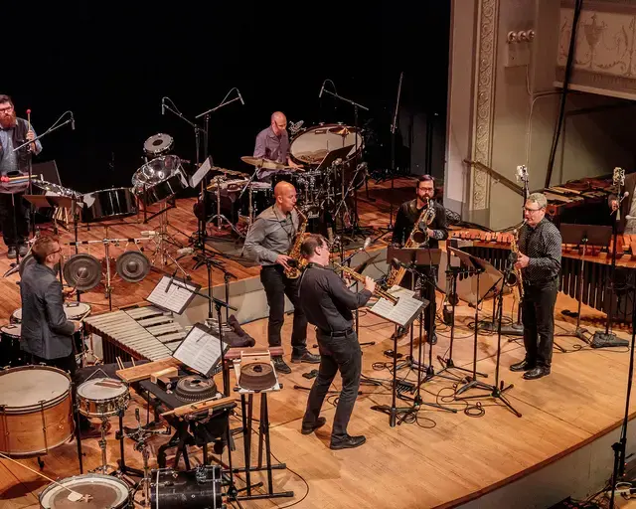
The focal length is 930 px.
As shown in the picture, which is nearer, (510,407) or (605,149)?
(510,407)

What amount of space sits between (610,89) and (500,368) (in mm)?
4272

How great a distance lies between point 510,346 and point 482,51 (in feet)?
12.5

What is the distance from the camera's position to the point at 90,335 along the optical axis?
8.29 metres

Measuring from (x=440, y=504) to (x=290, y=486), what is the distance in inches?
40.8

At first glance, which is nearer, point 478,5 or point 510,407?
point 510,407

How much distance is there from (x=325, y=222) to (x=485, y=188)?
7.14 feet

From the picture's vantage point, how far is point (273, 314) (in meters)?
8.21

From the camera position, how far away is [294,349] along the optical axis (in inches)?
332

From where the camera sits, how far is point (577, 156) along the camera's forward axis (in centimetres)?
1219

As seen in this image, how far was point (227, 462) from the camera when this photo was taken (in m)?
6.77

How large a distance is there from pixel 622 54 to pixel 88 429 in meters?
7.23

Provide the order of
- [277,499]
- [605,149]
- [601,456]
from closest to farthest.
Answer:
[277,499], [601,456], [605,149]

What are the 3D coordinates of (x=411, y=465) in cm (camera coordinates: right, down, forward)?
(68, 153, 676)

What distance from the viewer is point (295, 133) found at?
10.9 meters

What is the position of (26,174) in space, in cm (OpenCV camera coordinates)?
(-310, -85, 990)

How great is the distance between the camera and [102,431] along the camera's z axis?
6.27 metres

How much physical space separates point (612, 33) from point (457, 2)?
1.81m

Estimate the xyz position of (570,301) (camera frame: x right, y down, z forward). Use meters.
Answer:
(2.74, 0.51, 10.08)

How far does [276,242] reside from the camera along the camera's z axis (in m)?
7.97

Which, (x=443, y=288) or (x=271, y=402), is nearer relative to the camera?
(x=271, y=402)

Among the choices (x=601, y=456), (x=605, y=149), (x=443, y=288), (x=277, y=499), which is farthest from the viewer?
(x=605, y=149)

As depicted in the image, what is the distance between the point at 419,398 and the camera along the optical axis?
764 cm
